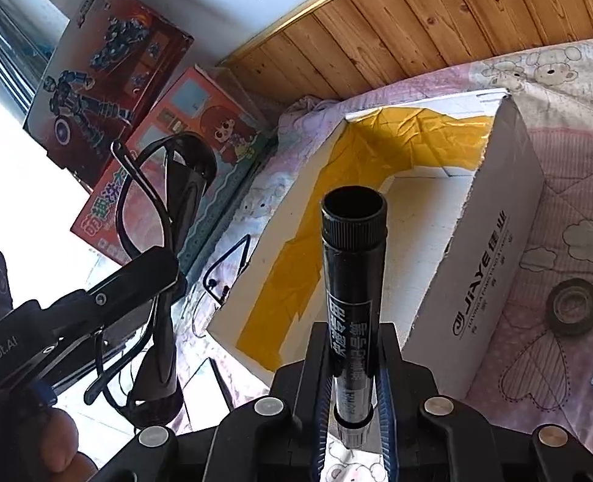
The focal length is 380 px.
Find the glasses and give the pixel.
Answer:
(149,213)

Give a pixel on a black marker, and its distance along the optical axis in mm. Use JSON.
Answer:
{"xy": [351, 262], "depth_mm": 78}

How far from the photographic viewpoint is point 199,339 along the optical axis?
62.2 cm

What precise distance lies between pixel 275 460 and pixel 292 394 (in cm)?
2.1

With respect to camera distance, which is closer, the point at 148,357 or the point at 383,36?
the point at 148,357

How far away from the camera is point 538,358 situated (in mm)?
239

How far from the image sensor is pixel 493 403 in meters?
0.248

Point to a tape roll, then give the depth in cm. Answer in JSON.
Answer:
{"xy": [573, 306], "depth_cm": 23.7}

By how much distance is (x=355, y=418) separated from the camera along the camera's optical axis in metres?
0.128

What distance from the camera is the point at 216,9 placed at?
2.330 feet

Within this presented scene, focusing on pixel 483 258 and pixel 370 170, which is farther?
pixel 370 170

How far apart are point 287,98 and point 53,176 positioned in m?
1.029

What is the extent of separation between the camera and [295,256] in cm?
43.0

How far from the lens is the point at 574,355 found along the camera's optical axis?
0.219 meters

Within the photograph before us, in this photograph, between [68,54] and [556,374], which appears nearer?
[556,374]

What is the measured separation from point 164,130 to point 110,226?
9.69 inches

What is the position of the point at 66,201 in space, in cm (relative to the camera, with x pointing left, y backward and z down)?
(93.8, -130.8, -15.3)

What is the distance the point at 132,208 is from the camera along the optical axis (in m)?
0.775

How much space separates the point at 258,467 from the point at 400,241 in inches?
15.39

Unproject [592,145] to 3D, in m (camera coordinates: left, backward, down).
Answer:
(-0.308, -0.296, -0.102)
